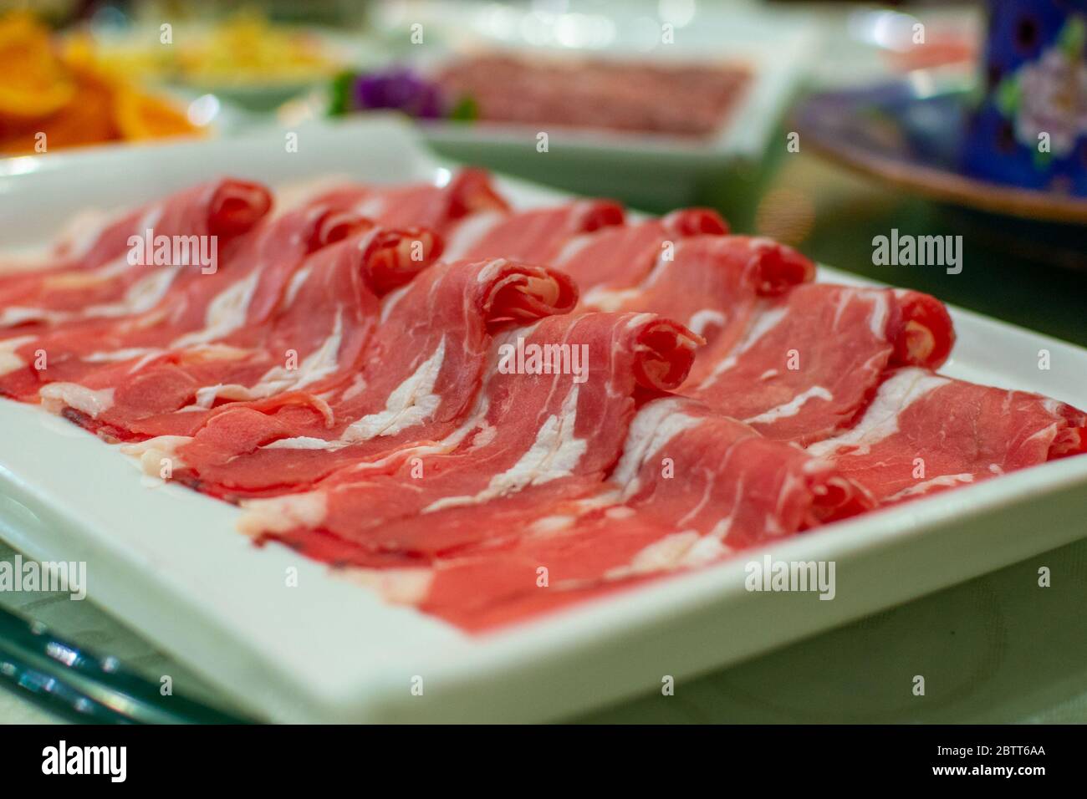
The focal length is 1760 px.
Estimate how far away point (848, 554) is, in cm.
38.3
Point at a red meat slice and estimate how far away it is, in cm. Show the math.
Location: (500, 445)
Edge pixels: (298, 546), (696, 337)
Apparent size = √((696 − 298)² + (546 − 337)²) = 450 px
Physical size ≈ 11.0 cm
Depth = focal length × physical size ÷ apparent size = 1760 × 11.0 ÷ 450 = 43.0 cm
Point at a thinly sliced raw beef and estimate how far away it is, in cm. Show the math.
Location: (652, 520)
Edge pixels: (409, 598), (818, 459)
Apparent size = √((818 − 409)² + (598 − 459)²) = 432 px
Physical size ≈ 9.9 cm
Depth = focal length × physical size ÷ apparent size = 1760 × 9.9 ÷ 432 = 40.3 cm
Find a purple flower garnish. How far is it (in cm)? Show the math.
Location: (399, 94)
Edge pixels: (354, 85), (444, 102)
Apparent size = √((444 − 354)² + (102 − 85)²) = 92 px
Physical size ≈ 3.9 cm
Depth = focal length × physical size ÷ apparent size = 1760 × 3.9 ÷ 92 = 74.6 cm
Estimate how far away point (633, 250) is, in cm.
52.1
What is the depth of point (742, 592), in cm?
37.5
